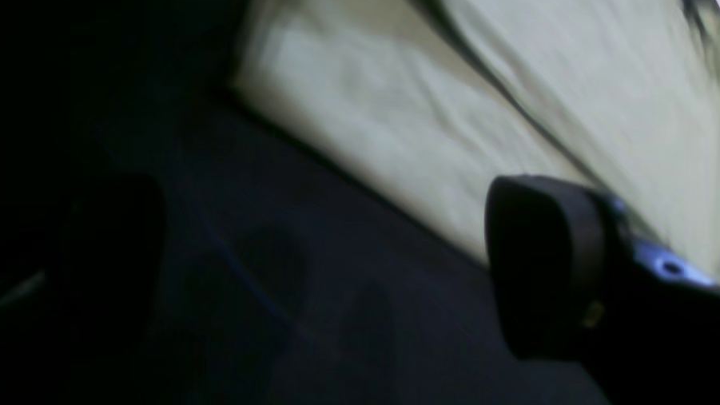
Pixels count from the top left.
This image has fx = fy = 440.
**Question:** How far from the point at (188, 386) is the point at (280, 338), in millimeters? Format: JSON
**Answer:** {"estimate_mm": 32}

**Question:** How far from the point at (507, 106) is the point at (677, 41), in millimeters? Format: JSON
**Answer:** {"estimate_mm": 305}

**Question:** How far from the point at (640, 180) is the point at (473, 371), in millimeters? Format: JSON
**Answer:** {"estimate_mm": 235}

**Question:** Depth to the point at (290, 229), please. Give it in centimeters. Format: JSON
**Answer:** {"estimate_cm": 15.1}

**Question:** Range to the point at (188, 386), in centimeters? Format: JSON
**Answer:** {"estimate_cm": 12.1}

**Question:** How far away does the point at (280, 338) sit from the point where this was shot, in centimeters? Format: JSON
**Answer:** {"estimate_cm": 14.1}

